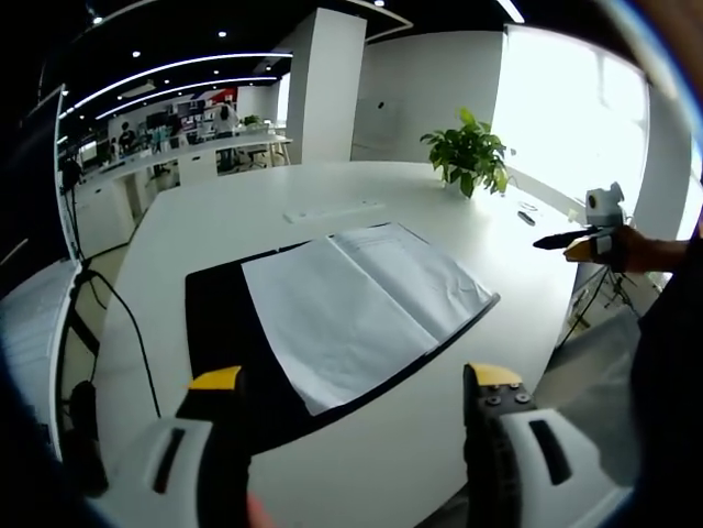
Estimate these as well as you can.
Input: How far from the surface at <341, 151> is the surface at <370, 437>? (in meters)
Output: About 3.198 m apart.
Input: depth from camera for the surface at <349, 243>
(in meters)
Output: That's 0.453 m.
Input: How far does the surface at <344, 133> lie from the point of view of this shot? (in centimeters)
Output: Looks like 275.2 cm.
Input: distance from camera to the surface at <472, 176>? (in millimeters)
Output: About 762 mm.
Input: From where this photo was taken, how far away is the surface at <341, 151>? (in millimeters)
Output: 2888 mm from the camera.
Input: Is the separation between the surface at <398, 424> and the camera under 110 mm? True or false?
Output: False.
